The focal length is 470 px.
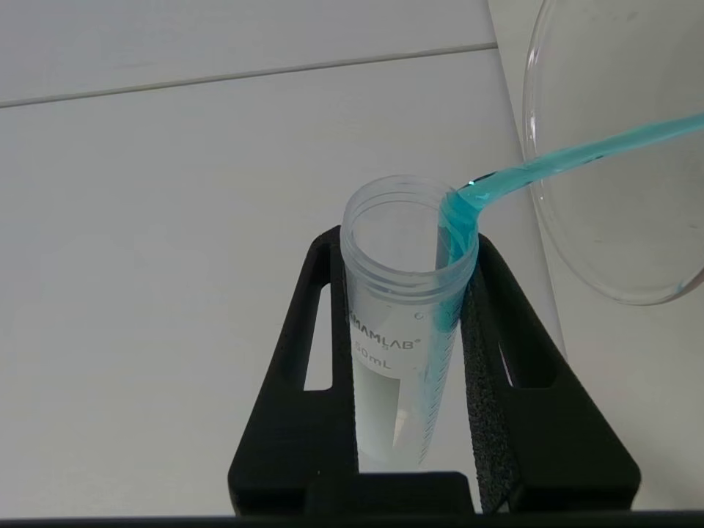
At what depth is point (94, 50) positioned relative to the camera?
393mm

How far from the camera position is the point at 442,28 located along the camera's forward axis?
40.3 cm

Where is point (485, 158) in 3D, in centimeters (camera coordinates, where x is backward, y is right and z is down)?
(-39.1, 11.2, -8.8)

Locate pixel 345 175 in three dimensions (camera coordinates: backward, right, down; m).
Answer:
(-0.382, -0.005, -0.071)

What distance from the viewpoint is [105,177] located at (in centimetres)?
37.8

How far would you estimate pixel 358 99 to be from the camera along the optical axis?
39.2cm

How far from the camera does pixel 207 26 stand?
0.395m

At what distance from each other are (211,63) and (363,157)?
0.148 metres

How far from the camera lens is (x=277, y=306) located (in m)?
0.366

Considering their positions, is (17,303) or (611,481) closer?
(611,481)

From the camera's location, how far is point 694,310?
0.243 meters

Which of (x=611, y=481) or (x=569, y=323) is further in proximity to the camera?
(x=569, y=323)

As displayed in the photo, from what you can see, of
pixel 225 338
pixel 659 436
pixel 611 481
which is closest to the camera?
pixel 611 481

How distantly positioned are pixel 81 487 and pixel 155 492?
5.3cm

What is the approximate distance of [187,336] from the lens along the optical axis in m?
0.362

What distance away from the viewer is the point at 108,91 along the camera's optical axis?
0.388m

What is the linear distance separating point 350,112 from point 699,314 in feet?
0.919

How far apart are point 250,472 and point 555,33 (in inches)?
13.80

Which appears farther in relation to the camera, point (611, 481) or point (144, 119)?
point (144, 119)

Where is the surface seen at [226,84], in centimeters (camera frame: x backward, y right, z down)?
(-39.0, -10.3, -14.8)

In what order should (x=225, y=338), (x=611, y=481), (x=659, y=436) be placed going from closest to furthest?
(x=611, y=481) < (x=659, y=436) < (x=225, y=338)

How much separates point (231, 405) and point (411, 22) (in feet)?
1.139

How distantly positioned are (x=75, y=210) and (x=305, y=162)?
0.184m
